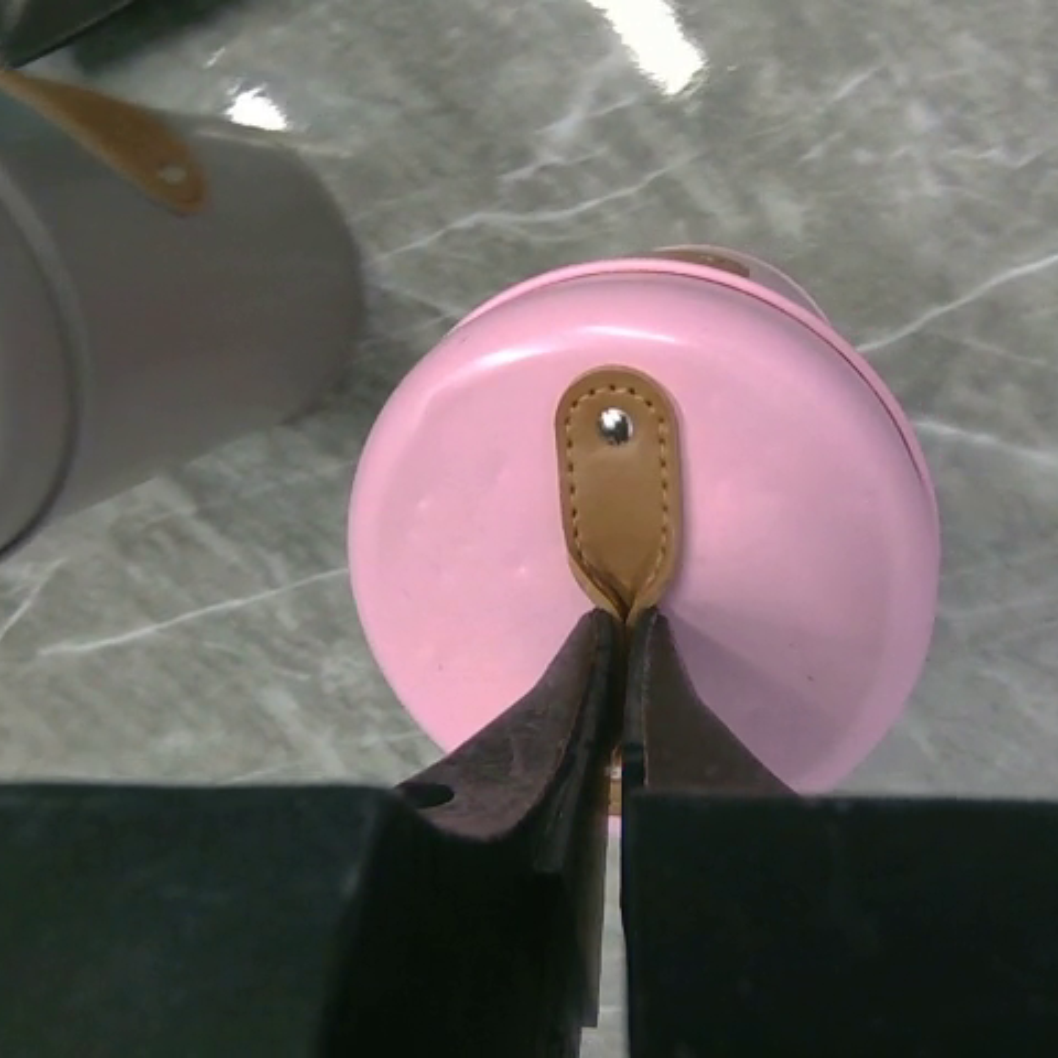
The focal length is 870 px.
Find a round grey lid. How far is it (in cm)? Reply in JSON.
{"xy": [1, 351], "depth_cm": 15.4}
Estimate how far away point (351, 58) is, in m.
0.273
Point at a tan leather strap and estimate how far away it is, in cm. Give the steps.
Pixel: (622, 486)
Edges: (563, 498), (679, 490)
Apparent size = √((679 − 563)² + (498 − 490)²) = 116 px
True size ≈ 1.9 cm
Distance from the camera = focal length × true size ÷ apparent size = 870 × 1.9 ÷ 116 = 14.2 cm
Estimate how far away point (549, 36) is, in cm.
26.5
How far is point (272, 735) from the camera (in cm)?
36.5
